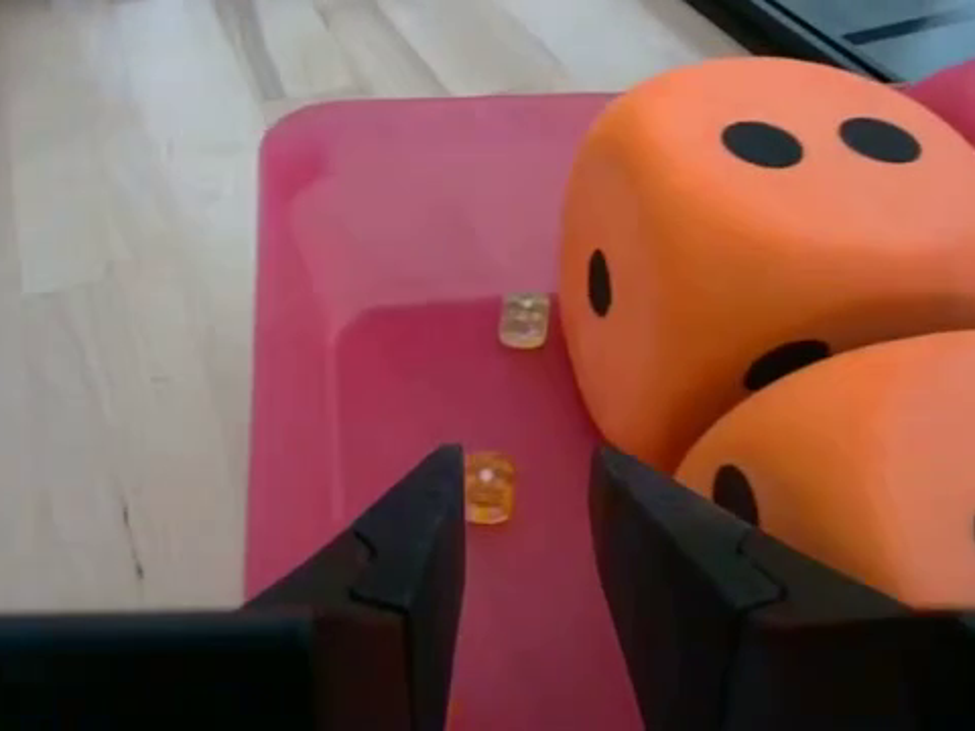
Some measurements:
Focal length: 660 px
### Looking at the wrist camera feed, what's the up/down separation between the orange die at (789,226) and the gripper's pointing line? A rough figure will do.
Go 4 cm up.

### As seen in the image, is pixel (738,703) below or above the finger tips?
Pixel (738,703) appears below the finger tips in the image.

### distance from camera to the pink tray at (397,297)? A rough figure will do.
Around 21 cm.

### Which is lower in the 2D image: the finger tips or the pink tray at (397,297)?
The finger tips are lower in the 2D image.

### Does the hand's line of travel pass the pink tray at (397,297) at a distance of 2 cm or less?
Nope

